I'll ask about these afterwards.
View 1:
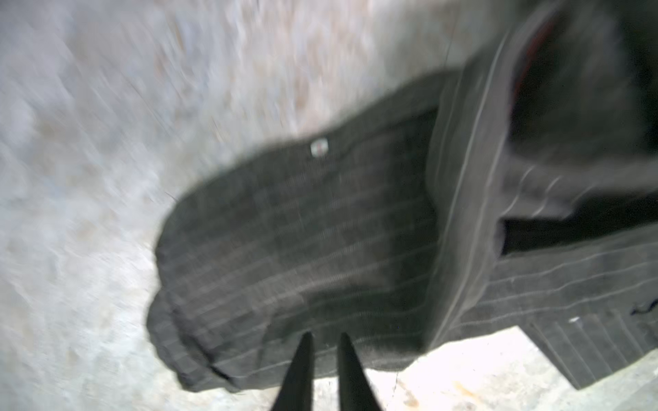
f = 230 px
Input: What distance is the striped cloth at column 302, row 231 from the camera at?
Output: Roughly 15.1 centimeters.
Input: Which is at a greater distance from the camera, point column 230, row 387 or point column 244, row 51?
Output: Probably point column 230, row 387.
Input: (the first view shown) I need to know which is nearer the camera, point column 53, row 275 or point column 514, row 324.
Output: Point column 514, row 324 is closest.
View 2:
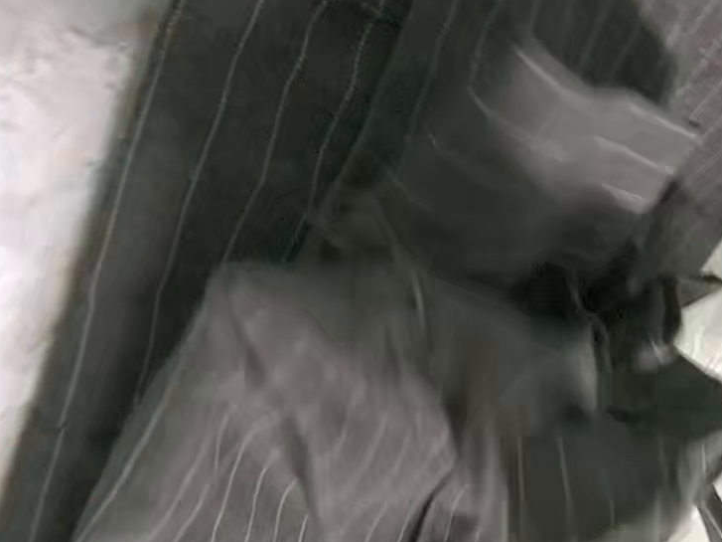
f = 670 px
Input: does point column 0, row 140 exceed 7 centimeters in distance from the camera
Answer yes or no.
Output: Yes
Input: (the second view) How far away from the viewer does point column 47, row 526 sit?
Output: Approximately 16.7 centimeters.
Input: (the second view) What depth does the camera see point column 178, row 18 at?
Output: Roughly 14.2 centimeters from the viewpoint.
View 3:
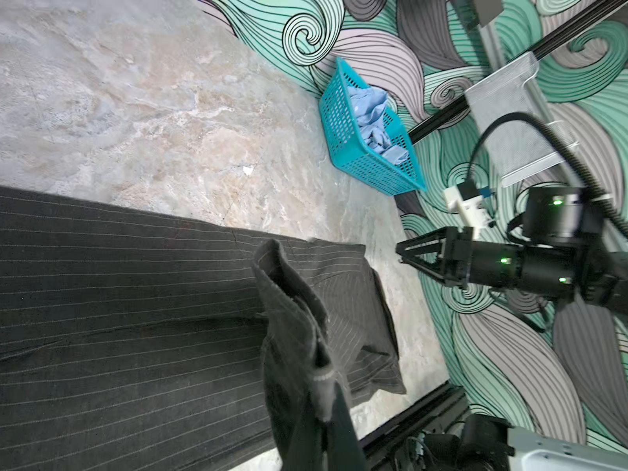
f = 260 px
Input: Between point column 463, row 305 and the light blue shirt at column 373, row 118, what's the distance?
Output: Around 55.2 centimeters.
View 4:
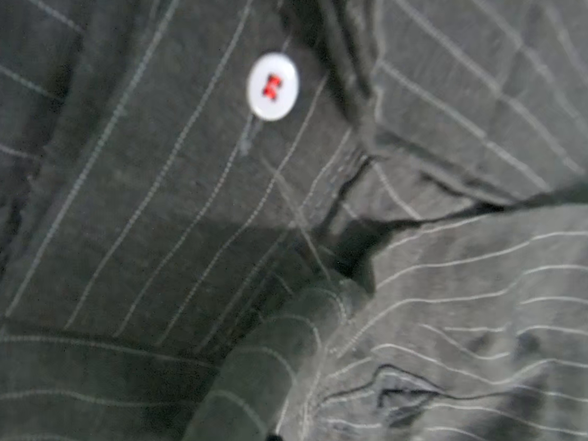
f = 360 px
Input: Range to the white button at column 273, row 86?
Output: 8.4 centimeters.
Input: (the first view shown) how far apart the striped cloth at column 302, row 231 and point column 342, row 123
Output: Approximately 7.3 centimeters.
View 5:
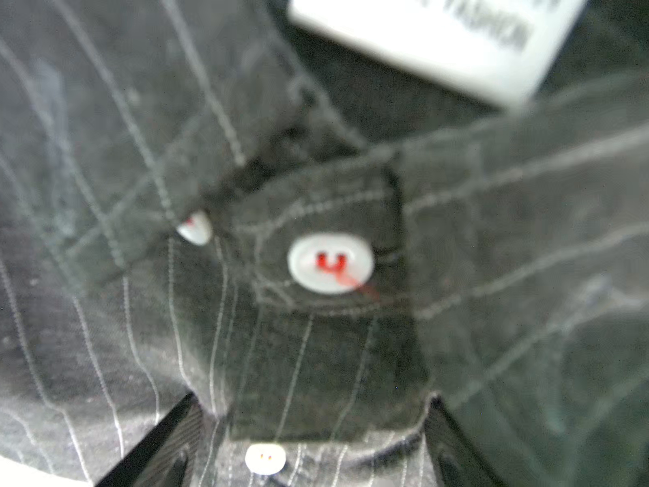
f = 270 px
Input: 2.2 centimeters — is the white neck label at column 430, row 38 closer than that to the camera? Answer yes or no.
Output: No
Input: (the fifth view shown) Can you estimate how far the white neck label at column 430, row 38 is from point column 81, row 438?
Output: Best guess: 16.8 centimeters.
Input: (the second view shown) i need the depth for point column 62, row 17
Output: I'd estimate 13.5 centimeters.
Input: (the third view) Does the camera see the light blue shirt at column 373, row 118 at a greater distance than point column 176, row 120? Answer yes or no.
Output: Yes
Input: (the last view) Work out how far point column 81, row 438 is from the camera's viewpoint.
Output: It's roughly 10.3 centimeters from the lens.
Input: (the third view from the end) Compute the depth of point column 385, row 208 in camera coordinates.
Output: Approximately 74.8 centimeters.
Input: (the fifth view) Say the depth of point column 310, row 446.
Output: About 8.7 centimeters.
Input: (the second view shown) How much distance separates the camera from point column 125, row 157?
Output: Estimated at 14.8 centimeters.
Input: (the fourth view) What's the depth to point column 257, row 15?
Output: Its depth is about 7.8 centimeters.
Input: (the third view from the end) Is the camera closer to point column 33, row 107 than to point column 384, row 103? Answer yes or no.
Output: Yes
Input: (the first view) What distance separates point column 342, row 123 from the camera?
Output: 15.5 centimeters, roughly.
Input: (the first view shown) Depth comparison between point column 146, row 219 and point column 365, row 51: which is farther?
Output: The more distant is point column 146, row 219.
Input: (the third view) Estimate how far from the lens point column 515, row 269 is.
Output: It's 31.2 centimeters away.
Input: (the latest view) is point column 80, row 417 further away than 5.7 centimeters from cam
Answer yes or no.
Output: Yes
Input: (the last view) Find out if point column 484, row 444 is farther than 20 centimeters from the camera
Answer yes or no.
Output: No
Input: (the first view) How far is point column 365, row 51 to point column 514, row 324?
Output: Best guess: 20.5 centimeters.
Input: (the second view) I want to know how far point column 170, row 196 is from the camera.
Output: Around 15.3 centimeters.
